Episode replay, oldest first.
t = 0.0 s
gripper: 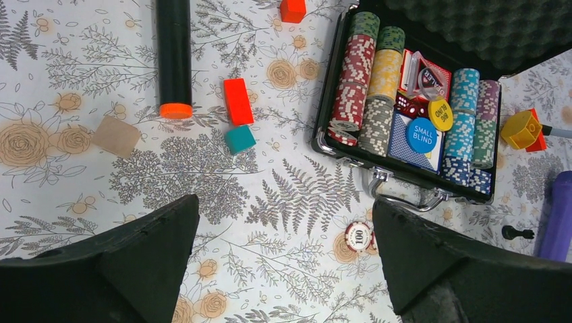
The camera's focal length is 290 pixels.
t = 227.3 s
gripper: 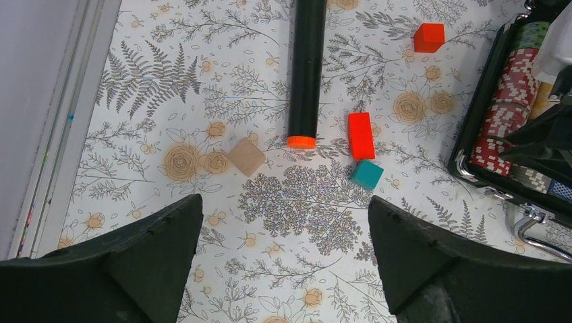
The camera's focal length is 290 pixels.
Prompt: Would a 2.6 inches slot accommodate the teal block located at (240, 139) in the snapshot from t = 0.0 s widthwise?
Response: yes

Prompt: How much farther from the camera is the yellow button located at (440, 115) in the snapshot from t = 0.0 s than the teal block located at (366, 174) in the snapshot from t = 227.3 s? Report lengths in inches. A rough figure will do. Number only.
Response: 4

